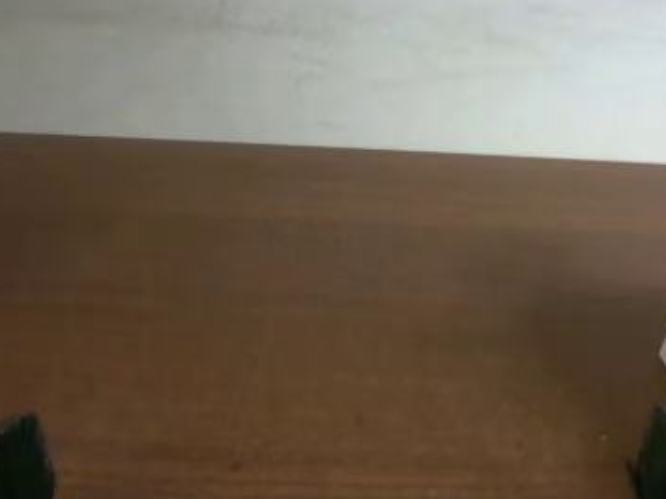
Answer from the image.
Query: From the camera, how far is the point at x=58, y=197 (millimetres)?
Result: Approx. 527 mm
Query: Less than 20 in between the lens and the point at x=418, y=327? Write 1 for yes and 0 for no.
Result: 1
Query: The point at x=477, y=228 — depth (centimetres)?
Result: Approx. 49.4 cm
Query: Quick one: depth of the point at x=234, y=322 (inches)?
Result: Approx. 15.3 in
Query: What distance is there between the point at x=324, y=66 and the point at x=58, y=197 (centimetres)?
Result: Approx. 26.9 cm
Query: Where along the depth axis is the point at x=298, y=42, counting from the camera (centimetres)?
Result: Approx. 57.2 cm
